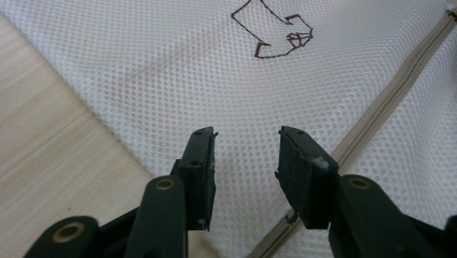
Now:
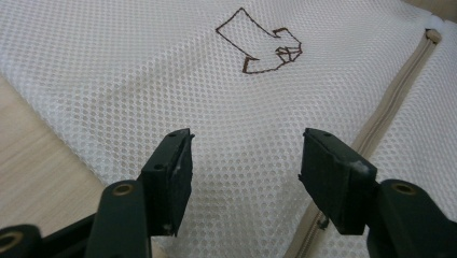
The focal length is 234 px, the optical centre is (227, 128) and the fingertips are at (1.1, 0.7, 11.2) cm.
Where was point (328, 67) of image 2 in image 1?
[336, 51]
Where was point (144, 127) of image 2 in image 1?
[164, 104]
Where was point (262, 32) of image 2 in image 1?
[275, 19]
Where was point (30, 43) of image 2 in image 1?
[62, 23]
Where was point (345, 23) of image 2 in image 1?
[358, 9]
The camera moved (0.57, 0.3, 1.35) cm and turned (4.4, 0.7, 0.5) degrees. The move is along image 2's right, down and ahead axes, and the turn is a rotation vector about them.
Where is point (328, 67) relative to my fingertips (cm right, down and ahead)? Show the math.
Match in image 1: (336, 51)
Lens distortion: small
Without the rotation = (336, 51) rotated by (-4.4, -0.7, -0.5) degrees = (330, 70)
Disparity in y = 70 − 67 = 3 px, too small to triangulate
Depth ≈ 17.6 cm
Right of the camera = (x − centre x) × depth / focal length = (328 − 227) × 17.6 / 234 = 7.6 cm
Down from the camera = (y − centre y) × depth / focal length = (67 − 128) × 17.6 / 234 = -4.6 cm
Offset = (right, down, depth) − fingertips = (7.6, -4.6, 17.6) − (1.1, 0.7, 11.2) = (6.5, -5.3, 6.4) cm
Between the fingers? no
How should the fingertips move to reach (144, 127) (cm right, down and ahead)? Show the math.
Match in image 1: (164, 104)
Lens distortion: small
Without the rotation = (164, 104) rotated by (-4.4, -0.7, -0.5) degrees = (161, 123)
Disparity in x = 161 − 144 = 17 px
Pixels from centre = 161 − 227 = -66 px
Depth = (focal length × move right − pixels from centre × move ahead) / disparity = (234 × 0.57 − (-66) × 1.35) / 17 = (133.38 − (-89.1)) / 17 = 222.48 / 17 = 13.1 cm
Right of the camera = (x − centre x) × depth / focal length = (144 − 227) × 13.1 / 234 = -4.6 cm
Down from the camera = (y − centre y) × depth / focal length = (127 − 128) × 13.1 / 234 = -0.1 cm
Offset = (right, down, depth) − fingertips = (-4.6, -0.1, 13.1) − (1.1, 0.7, 11.2) = (-5.7, -0.8, 1.9) cm
Between the fingers? no
